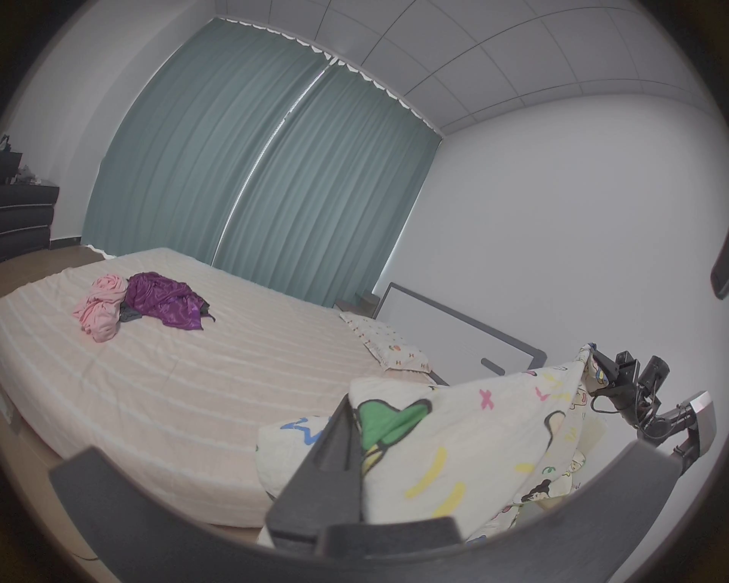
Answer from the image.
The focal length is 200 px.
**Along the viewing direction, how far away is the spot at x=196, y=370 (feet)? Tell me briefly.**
Estimated at 1.4 ft.

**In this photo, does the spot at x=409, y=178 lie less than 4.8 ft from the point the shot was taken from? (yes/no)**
no

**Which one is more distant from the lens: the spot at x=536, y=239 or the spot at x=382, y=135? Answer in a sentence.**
The spot at x=382, y=135 sits farther back.

